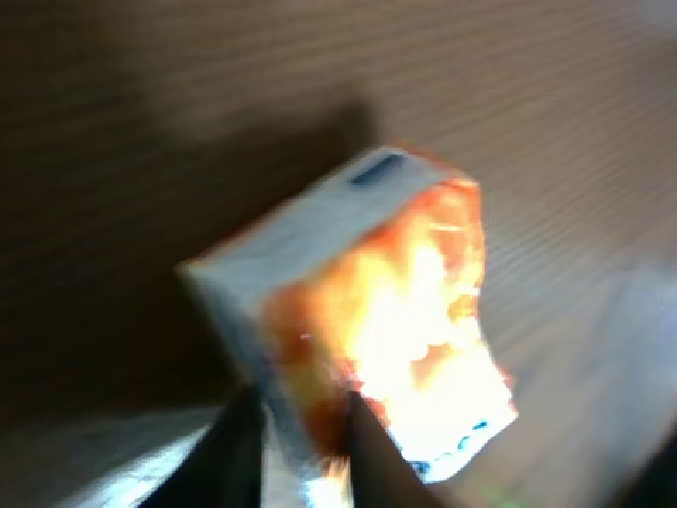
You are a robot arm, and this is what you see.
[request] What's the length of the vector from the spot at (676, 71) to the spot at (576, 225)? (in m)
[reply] 0.101 m
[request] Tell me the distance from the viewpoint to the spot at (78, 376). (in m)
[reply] 0.074 m
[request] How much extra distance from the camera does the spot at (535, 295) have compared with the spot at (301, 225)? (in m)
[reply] 0.099 m
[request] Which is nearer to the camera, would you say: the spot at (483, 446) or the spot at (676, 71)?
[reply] the spot at (483, 446)
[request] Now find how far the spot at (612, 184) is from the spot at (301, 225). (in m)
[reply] 0.176 m
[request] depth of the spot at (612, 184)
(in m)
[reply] 0.204 m
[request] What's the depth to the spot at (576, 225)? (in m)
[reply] 0.189 m
